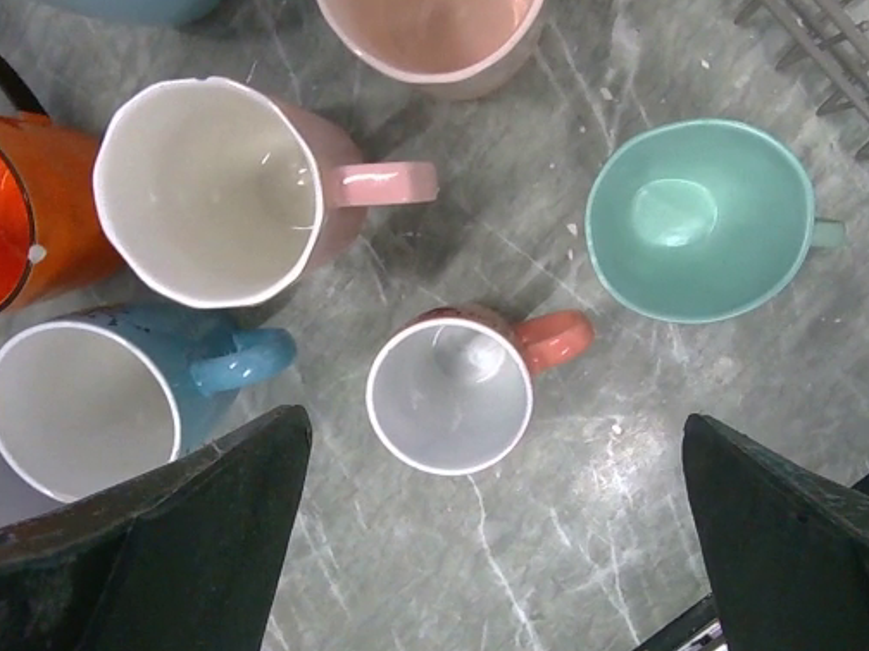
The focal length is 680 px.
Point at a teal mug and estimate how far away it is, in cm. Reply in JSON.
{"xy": [702, 224], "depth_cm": 34.0}
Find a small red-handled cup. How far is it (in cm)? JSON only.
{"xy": [450, 383], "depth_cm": 36.6}
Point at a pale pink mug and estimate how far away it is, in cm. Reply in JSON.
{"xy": [435, 0], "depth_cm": 32.2}
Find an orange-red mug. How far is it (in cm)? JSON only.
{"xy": [12, 248], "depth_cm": 34.4}
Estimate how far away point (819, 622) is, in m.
0.090
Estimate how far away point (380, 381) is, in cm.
28.6
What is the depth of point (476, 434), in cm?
31.5
